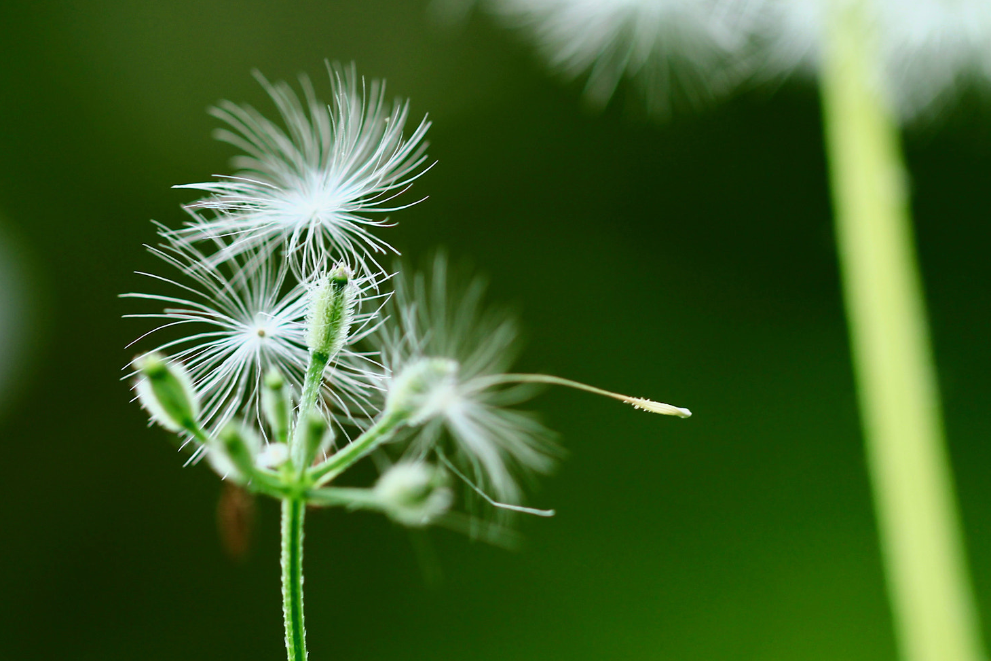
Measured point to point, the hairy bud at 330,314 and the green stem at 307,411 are 0.4 centimeters apart.
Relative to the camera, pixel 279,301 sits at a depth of 7.6 centimeters.
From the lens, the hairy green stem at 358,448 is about 6.2 centimeters away.
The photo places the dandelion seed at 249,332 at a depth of 7.6 centimeters.
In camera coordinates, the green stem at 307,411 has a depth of 6.3 centimeters.
